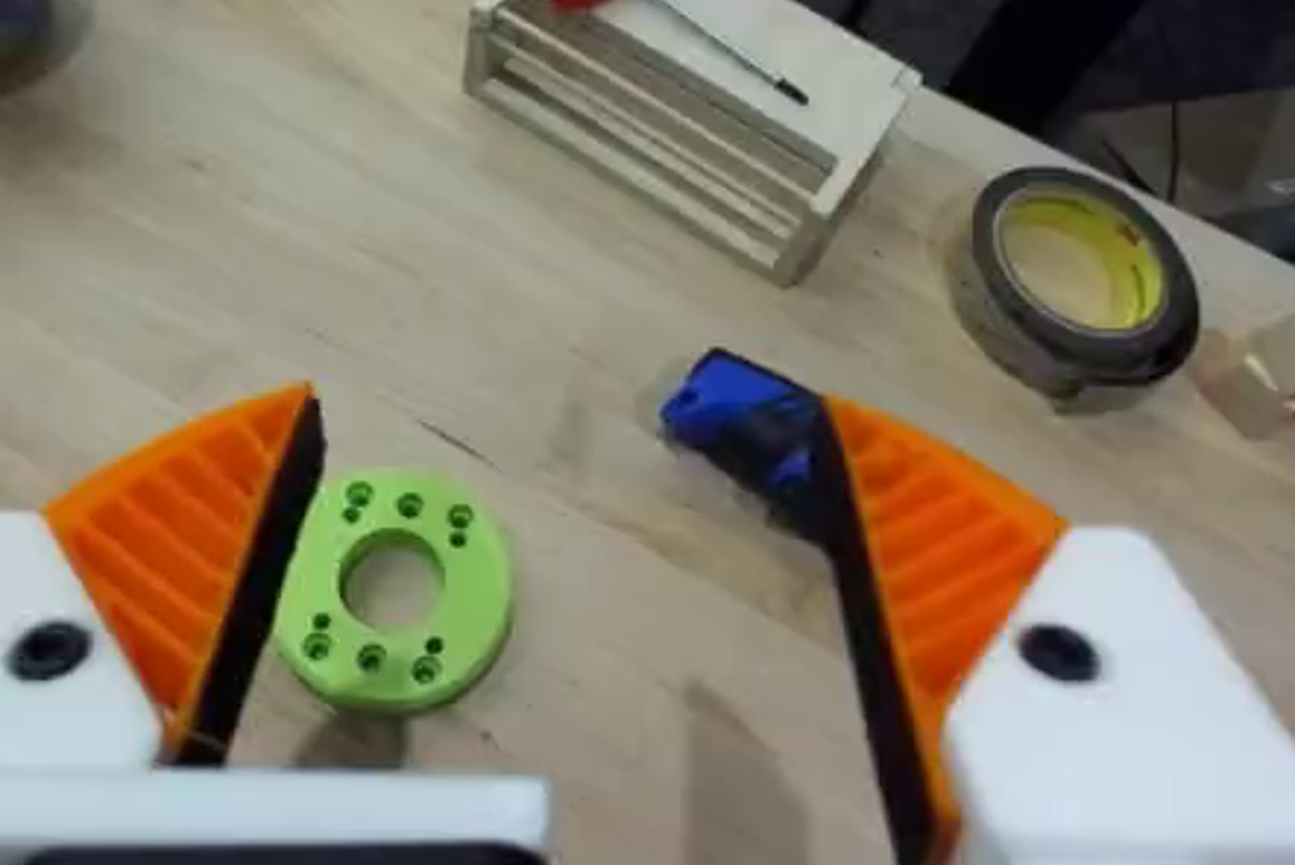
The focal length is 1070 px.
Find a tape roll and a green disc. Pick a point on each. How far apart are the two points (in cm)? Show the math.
Tape roll: at (1065, 265), depth ≈ 52.1 cm
Green disc: at (376, 670), depth ≈ 36.6 cm
Difference across the image ≈ 34.8 cm
Depth difference = 52.1 − 36.6 = 15.5 cm
Distance = √(difference across the image² + depth difference²) = √(34.8² + 15.5²) = 38.1 cm
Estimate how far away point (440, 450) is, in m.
0.428
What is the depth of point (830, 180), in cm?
45.4
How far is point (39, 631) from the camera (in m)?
0.148
